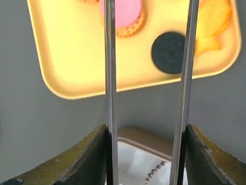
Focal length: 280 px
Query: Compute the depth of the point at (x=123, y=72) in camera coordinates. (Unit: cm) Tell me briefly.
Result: Somewhere near 31.8 centimetres.
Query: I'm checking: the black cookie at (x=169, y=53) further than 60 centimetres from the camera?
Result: no
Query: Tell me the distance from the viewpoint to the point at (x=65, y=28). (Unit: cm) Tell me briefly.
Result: It's about 32.6 centimetres away.
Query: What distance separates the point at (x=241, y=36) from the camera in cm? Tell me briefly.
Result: Looks like 29.1 centimetres.
